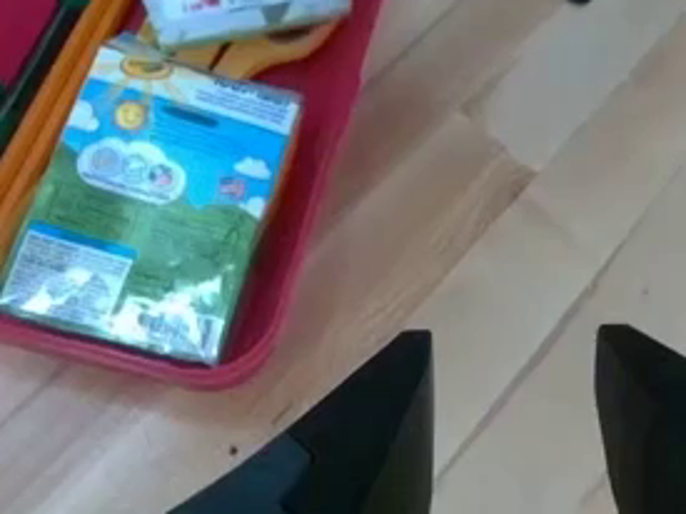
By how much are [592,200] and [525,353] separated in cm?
7.2

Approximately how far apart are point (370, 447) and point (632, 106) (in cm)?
30.6

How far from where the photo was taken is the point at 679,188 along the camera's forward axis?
32.4cm

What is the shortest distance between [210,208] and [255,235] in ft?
0.056

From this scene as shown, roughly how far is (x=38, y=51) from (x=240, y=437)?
0.543 feet

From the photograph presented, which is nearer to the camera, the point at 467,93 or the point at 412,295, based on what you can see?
the point at 412,295

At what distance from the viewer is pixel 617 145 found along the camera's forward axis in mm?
331

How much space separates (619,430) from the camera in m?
0.092

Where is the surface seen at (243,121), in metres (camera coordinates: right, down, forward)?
(-0.033, -0.047, 0.280)

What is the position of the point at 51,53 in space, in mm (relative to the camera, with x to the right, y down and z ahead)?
(-111, -78, 321)

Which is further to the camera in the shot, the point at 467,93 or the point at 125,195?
the point at 467,93

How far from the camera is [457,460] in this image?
279 mm

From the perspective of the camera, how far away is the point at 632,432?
8.8 centimetres

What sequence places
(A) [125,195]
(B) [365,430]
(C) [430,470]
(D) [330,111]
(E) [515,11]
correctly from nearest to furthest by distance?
(B) [365,430] < (C) [430,470] < (A) [125,195] < (D) [330,111] < (E) [515,11]

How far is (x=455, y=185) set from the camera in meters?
0.320

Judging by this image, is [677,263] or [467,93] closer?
[677,263]

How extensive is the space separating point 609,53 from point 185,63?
18.7cm

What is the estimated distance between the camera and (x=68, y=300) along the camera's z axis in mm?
260

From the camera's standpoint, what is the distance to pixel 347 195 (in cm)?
31.6

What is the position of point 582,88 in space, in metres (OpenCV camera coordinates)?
(0.105, -0.074, 0.341)

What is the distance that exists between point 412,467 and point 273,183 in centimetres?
20.0

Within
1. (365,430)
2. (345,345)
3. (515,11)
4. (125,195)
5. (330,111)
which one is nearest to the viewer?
(365,430)

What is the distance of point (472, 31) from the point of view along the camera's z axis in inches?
13.75
